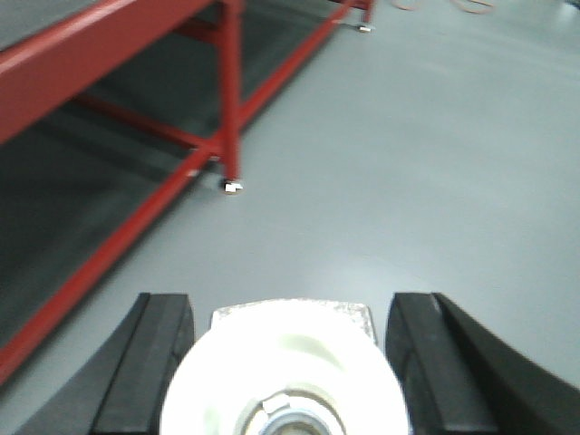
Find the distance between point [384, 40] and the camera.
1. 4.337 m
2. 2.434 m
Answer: 2. 2.434 m
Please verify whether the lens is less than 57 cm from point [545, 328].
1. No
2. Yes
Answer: 1. No
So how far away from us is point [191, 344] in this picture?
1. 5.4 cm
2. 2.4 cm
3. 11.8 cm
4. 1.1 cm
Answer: 3. 11.8 cm
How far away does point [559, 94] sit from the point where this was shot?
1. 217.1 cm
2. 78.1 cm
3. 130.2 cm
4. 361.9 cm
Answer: 1. 217.1 cm
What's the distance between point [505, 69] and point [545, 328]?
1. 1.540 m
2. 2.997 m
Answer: 1. 1.540 m
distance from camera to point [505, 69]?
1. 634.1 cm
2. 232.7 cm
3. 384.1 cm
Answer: 2. 232.7 cm
